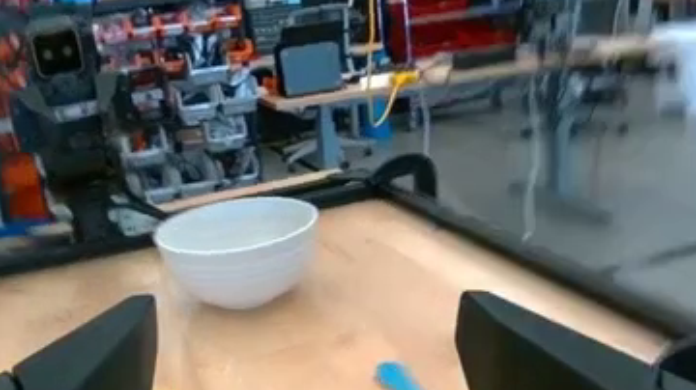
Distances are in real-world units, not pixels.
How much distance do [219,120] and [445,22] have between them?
9.684 feet

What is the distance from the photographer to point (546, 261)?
563mm

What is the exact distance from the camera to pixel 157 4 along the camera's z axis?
214.2 centimetres

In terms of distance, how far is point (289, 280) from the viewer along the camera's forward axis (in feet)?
1.769

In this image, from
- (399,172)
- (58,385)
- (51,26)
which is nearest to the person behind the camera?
(58,385)

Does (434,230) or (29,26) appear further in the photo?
(434,230)

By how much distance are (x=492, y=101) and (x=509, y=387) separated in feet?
18.894

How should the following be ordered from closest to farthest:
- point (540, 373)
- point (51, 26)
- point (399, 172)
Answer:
point (540, 373) → point (51, 26) → point (399, 172)

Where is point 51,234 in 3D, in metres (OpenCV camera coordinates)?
(-0.382, 0.051, 0.755)

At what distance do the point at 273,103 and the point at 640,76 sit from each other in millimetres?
3029

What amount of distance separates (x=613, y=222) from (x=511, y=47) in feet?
2.936

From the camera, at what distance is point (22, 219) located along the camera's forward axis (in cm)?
244.6

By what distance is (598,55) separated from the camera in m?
2.739

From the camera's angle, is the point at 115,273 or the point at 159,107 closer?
the point at 159,107

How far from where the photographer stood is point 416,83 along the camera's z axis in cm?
248.7

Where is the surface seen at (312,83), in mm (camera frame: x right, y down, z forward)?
(-146, -422, 2408)

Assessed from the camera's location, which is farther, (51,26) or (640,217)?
(640,217)

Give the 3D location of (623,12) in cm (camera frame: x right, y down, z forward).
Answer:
(152.9, -103.1, 385.5)

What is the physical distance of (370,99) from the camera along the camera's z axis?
7.974 feet

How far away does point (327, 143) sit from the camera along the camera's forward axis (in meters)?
2.768

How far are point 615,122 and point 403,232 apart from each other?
13.486 ft

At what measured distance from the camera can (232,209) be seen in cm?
61.2

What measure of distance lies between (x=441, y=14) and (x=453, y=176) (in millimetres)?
1596
